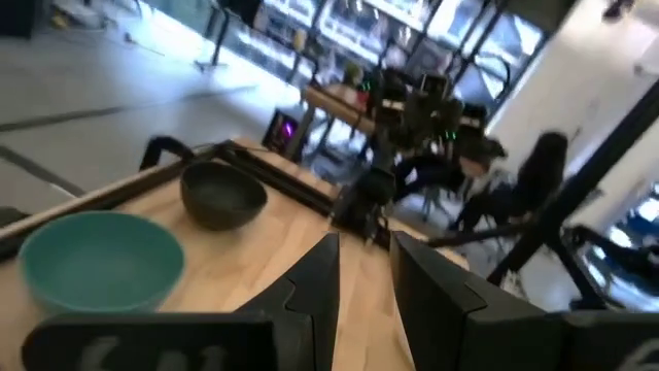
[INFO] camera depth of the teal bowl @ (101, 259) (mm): 398
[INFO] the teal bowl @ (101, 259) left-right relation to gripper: left
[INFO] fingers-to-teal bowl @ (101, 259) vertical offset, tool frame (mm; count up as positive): -160
